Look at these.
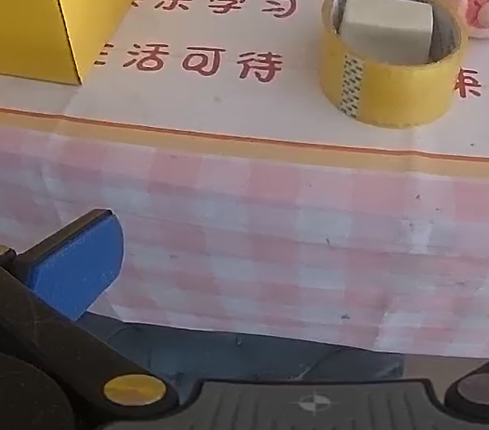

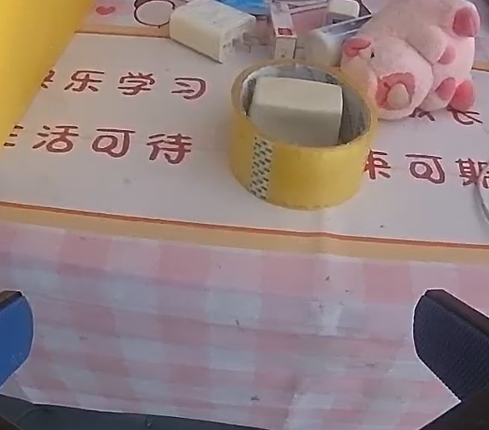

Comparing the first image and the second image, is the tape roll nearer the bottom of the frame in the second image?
Yes.

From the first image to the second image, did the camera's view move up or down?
Up.

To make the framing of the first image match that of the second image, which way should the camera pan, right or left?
Right.

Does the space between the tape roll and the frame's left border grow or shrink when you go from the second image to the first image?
Grow.

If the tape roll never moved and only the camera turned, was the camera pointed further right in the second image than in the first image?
Yes.

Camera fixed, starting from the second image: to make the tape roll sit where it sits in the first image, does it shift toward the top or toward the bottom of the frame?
Toward the top.

